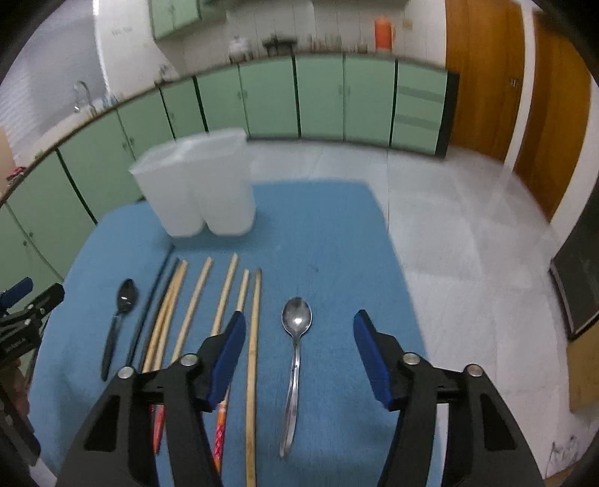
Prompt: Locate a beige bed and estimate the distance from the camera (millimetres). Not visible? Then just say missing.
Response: missing

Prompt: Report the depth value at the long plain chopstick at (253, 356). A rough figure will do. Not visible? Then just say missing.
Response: Approximately 187mm.

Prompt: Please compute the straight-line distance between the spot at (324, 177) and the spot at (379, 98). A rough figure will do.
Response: Approximately 770mm.

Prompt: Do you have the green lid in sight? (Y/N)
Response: N.

